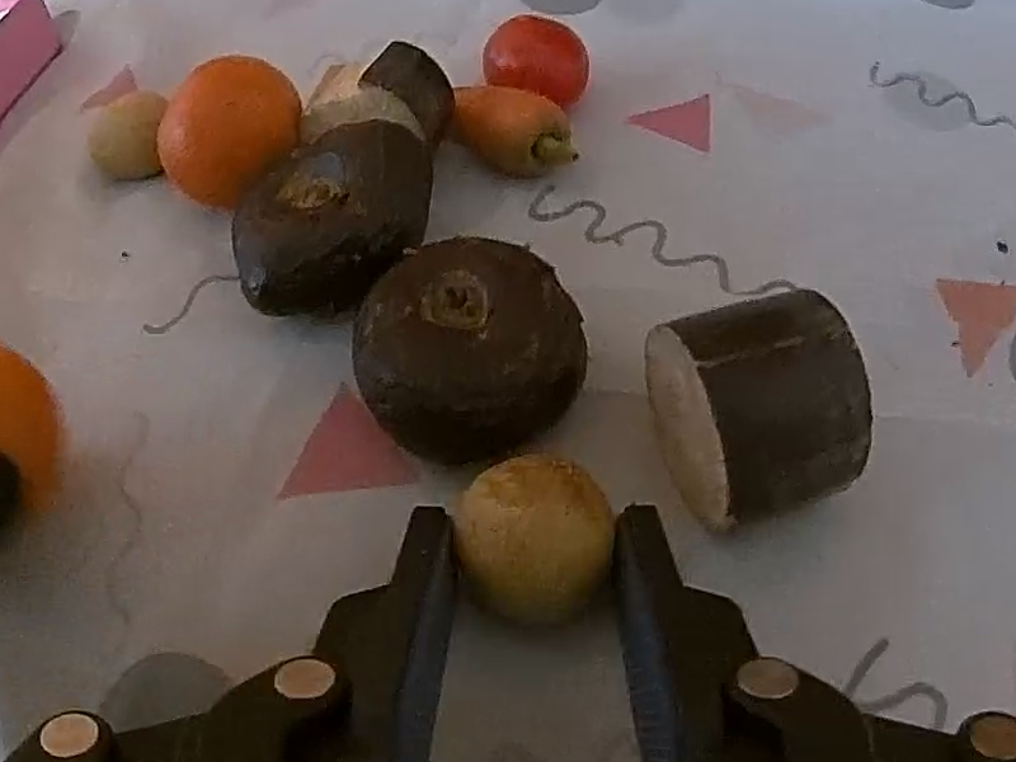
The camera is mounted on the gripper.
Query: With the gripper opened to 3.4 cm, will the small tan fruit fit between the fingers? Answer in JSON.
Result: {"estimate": true}
